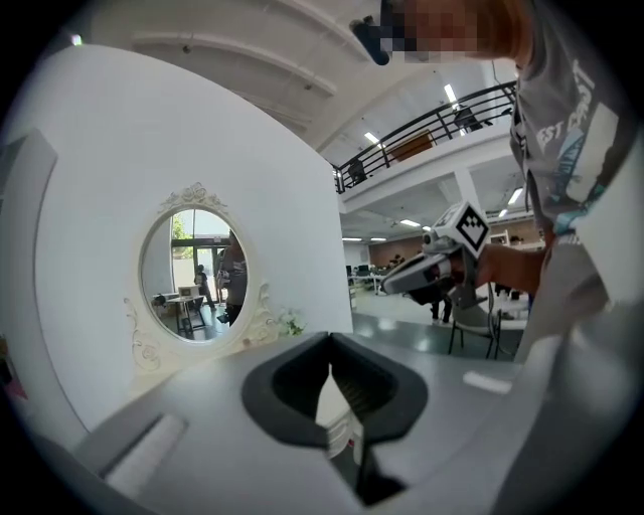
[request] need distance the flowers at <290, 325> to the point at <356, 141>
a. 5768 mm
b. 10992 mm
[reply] a.
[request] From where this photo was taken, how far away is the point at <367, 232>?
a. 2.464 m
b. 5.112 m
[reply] b.
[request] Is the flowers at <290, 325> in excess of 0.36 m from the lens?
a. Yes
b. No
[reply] a.
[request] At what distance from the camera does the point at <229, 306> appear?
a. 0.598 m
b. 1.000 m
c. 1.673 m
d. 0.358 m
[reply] a.
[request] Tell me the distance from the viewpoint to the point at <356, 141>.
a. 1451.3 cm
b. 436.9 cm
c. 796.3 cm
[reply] b.
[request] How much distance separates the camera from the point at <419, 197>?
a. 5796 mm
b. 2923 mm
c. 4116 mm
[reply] b.
